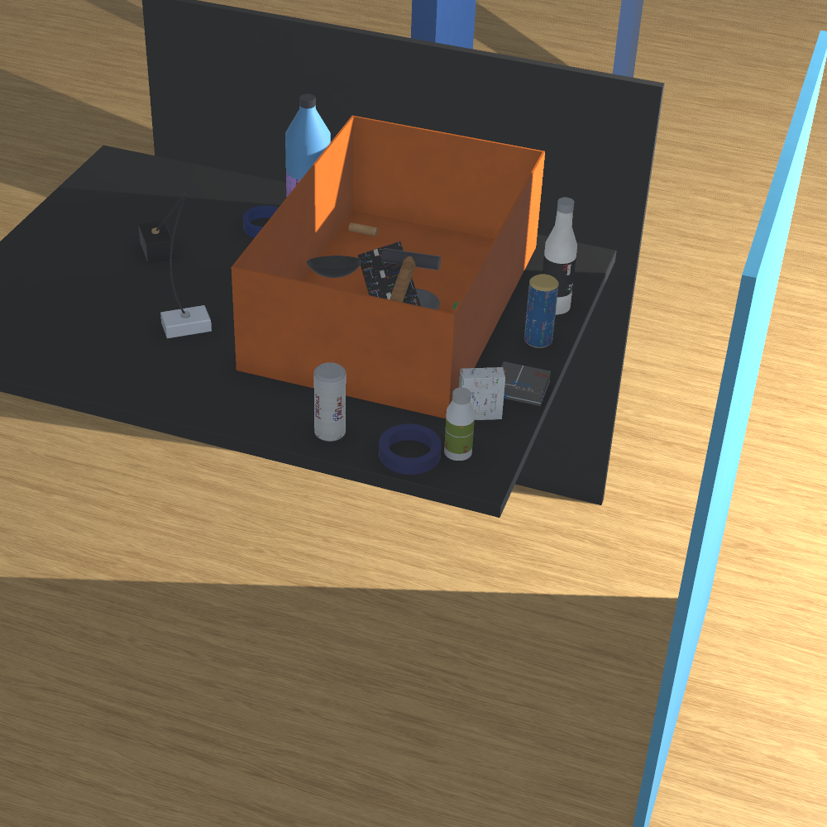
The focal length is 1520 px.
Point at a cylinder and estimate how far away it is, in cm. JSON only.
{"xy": [363, 229], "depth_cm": 310.0}
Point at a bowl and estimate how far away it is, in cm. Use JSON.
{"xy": [334, 265], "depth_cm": 293.4}
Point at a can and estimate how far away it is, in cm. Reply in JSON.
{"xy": [330, 401], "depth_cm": 253.1}
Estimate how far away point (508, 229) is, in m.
2.78
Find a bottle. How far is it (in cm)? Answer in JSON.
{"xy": [561, 254], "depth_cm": 282.7}
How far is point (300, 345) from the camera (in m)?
2.65
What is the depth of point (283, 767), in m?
3.17
